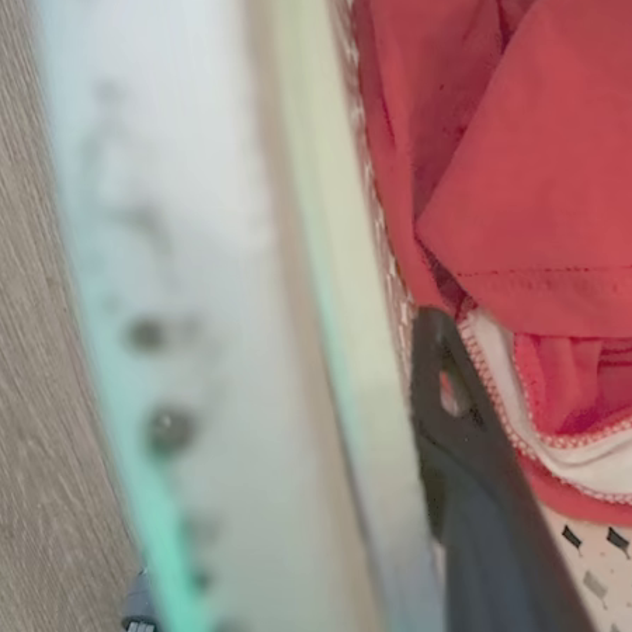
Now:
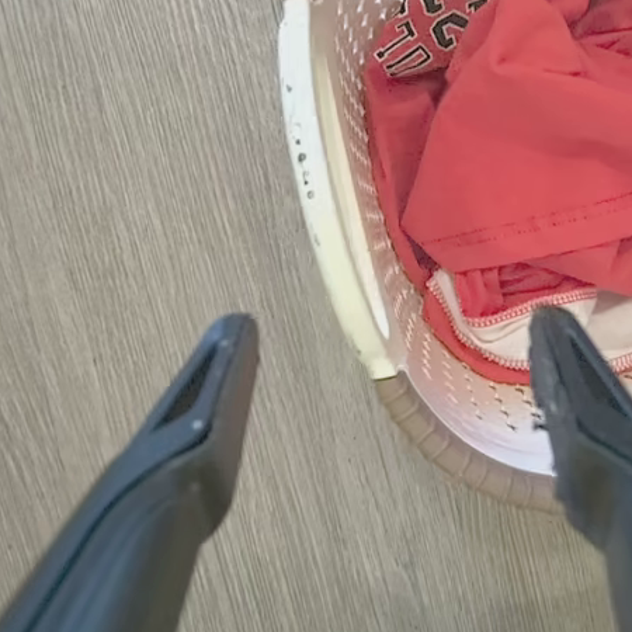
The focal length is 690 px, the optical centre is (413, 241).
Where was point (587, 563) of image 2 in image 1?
hidden
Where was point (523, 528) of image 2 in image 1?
hidden
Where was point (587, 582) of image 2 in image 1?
hidden
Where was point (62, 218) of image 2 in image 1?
out of view
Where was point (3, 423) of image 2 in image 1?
out of view
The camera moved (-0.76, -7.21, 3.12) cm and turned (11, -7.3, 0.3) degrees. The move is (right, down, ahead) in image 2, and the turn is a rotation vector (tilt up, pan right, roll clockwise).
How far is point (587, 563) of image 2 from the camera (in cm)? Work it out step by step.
Match in image 1: hidden, so can't triangulate
Depth by eye: about 37.7 cm
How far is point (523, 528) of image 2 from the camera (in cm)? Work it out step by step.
Match in image 1: hidden, so can't triangulate
Depth by eye: about 37.6 cm
